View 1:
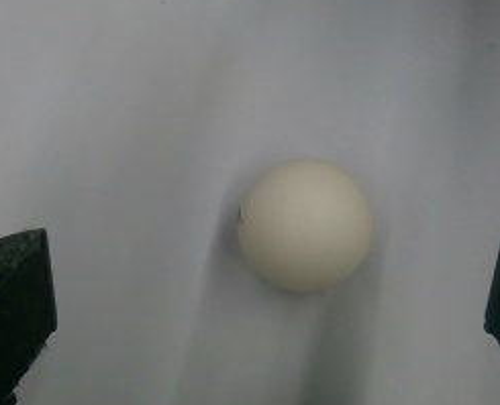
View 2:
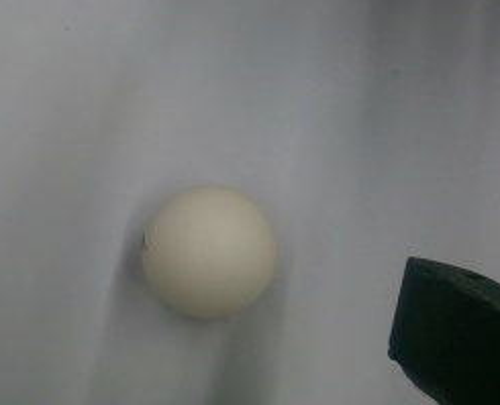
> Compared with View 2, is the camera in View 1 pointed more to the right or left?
left
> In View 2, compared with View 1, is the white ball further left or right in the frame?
left
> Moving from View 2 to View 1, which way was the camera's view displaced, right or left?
left
